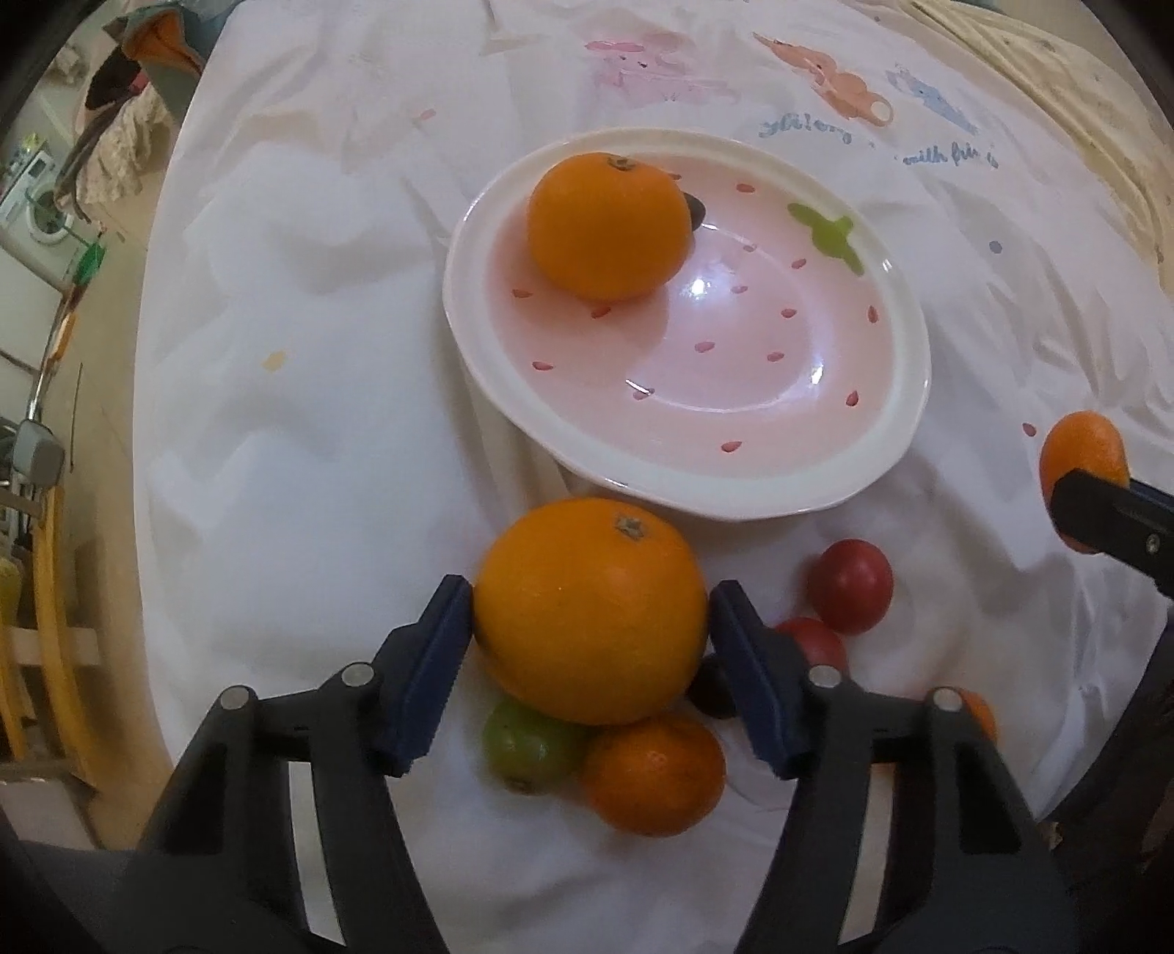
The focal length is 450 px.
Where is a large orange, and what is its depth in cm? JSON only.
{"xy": [588, 597], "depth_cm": 9.6}
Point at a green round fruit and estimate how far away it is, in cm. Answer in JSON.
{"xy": [532, 750], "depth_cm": 10.5}
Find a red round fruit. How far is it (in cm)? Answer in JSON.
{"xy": [850, 581], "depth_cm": 12.6}
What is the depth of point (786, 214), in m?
0.186
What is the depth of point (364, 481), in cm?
13.9
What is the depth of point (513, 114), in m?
0.194
